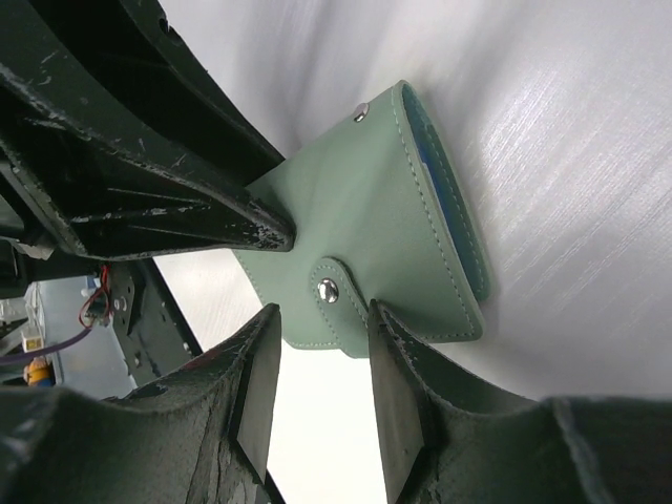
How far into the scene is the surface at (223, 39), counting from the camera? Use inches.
8.7 in, roughly.
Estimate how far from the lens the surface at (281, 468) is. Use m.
Around 0.227 m.
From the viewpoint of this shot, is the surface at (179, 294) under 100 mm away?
no
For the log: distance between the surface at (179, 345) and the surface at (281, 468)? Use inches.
Roughly 5.1 in.
